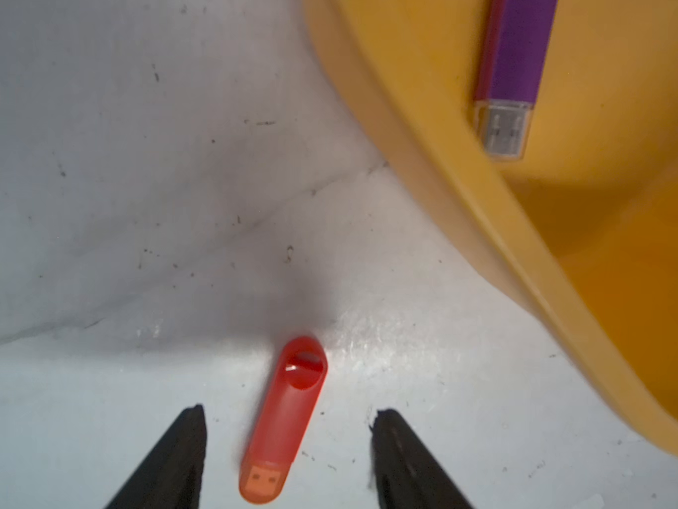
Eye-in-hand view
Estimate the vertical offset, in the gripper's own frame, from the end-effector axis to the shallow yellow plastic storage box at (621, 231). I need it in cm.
About 3.8 cm up.
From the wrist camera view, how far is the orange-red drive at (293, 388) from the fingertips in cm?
About 2.0 cm straight-line.
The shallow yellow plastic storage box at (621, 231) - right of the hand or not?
yes
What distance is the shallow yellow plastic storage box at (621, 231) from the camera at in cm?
Approximately 11.5 cm.
